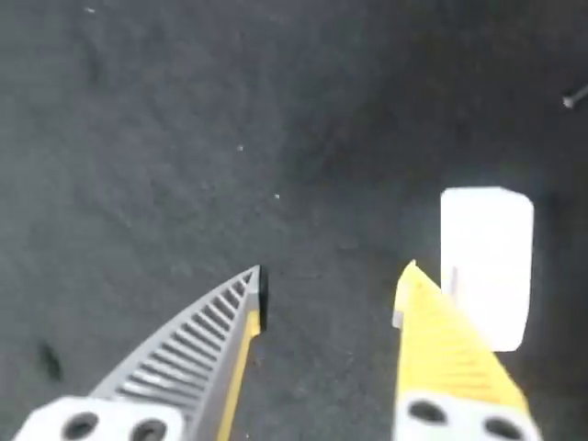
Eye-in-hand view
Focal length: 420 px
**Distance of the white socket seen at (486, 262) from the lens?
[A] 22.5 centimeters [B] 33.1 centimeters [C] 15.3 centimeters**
C

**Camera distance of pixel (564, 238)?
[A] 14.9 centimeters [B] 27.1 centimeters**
A

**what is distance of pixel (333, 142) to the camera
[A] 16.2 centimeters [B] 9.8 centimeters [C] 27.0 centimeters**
A

